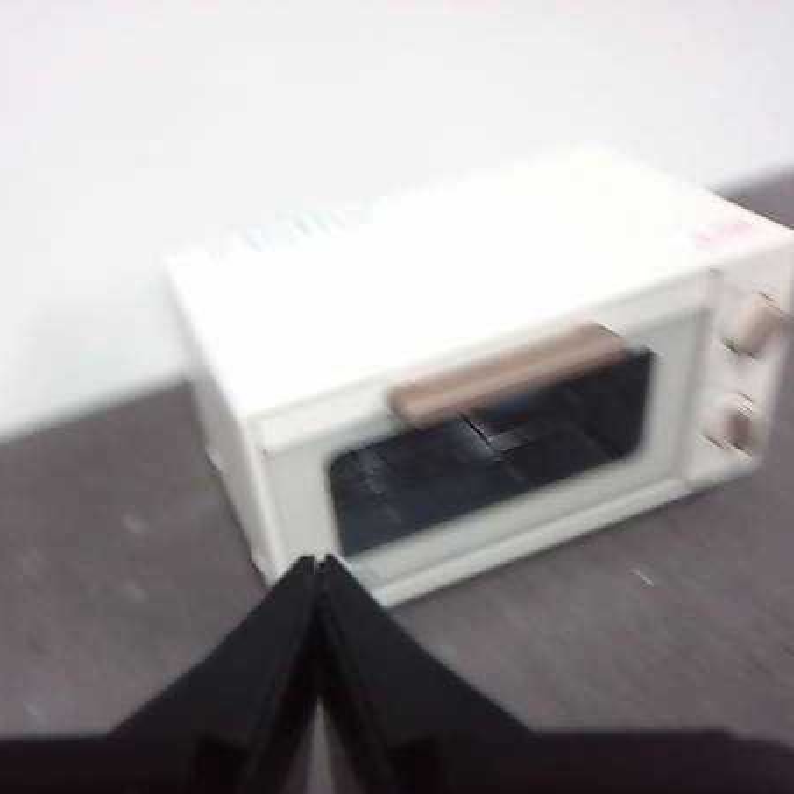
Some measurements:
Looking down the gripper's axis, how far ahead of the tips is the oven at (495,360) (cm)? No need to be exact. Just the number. 32
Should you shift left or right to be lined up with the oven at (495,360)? right
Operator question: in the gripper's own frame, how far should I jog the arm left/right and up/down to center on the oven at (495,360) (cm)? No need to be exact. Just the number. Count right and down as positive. [10, 5]
